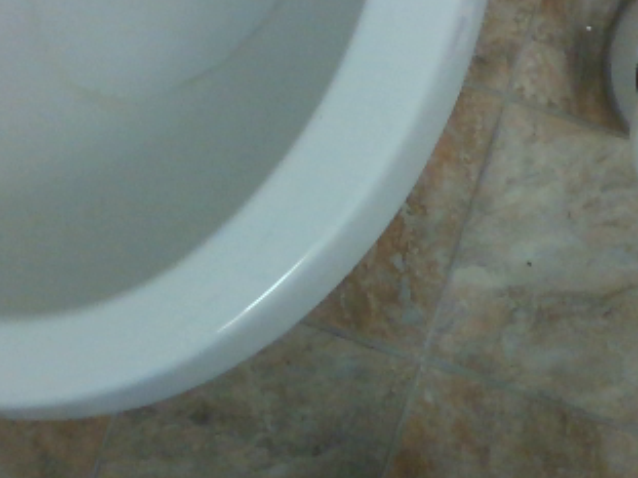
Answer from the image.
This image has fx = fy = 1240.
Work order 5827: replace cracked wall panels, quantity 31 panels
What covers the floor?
Mottled brown and grey tiles
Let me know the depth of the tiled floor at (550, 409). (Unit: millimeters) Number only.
854
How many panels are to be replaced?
31 panels
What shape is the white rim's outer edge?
Curved
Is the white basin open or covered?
Open
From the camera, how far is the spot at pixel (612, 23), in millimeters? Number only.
860
